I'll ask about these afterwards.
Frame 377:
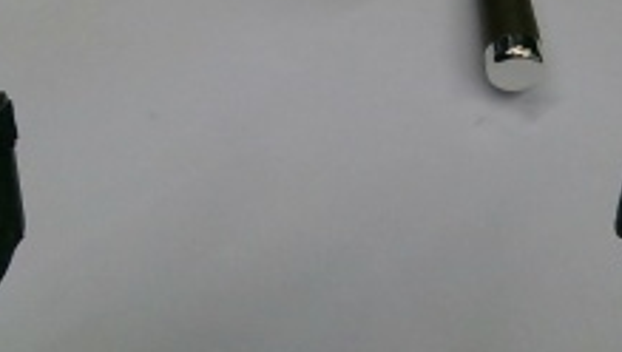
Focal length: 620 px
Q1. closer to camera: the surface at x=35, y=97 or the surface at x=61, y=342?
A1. surface at x=61, y=342

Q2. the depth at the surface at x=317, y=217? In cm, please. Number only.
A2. 19.0

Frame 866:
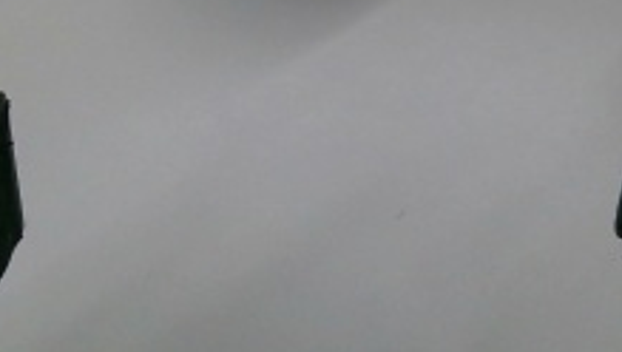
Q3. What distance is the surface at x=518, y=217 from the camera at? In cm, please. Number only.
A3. 18.5

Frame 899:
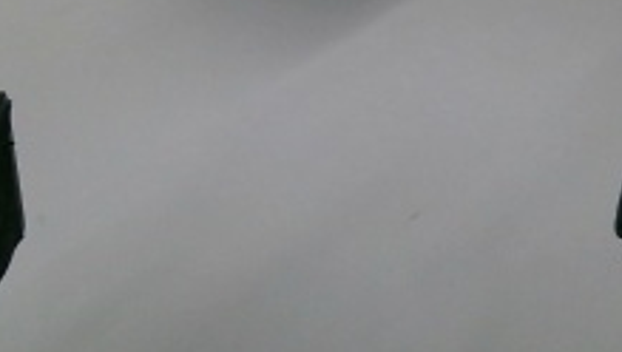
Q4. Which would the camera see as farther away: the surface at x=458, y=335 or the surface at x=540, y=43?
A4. surface at x=540, y=43

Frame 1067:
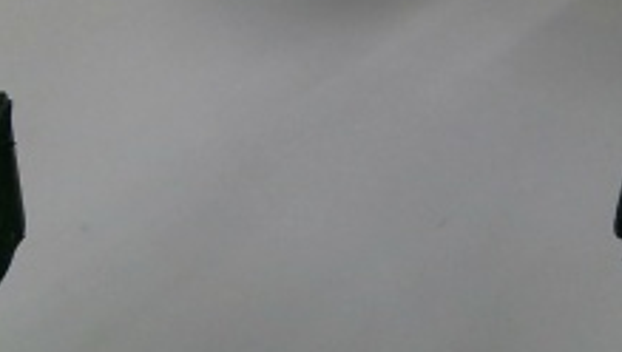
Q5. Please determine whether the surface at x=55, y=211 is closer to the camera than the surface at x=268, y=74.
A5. Yes.

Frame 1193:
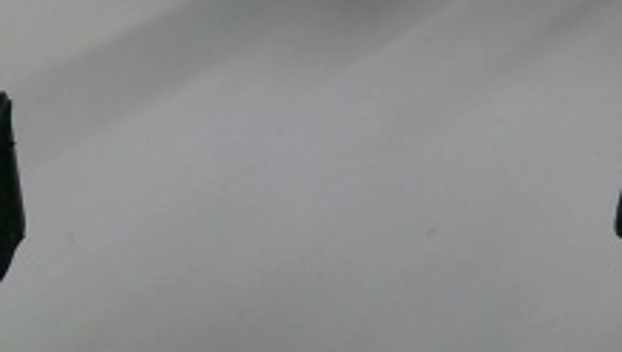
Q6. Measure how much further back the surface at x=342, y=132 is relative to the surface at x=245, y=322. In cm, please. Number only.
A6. 4.2

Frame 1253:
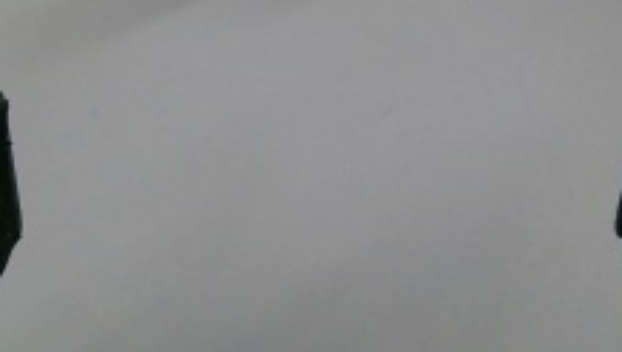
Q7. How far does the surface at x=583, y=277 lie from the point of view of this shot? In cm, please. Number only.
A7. 19.1

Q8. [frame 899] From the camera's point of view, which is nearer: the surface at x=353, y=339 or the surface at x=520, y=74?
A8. surface at x=353, y=339

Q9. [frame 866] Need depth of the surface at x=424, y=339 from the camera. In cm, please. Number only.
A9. 16.3

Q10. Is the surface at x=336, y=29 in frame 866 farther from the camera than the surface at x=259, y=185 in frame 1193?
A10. Yes.

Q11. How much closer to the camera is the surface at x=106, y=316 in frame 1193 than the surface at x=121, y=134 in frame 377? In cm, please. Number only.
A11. 3.4

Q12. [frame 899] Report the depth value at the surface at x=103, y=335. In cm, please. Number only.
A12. 16.3

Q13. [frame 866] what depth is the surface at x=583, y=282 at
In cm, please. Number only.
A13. 17.2

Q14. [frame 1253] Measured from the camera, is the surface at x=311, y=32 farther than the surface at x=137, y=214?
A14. Yes.

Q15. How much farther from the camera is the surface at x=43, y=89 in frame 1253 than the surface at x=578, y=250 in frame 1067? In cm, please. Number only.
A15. 5.2

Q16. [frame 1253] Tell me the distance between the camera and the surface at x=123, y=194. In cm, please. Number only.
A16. 20.8

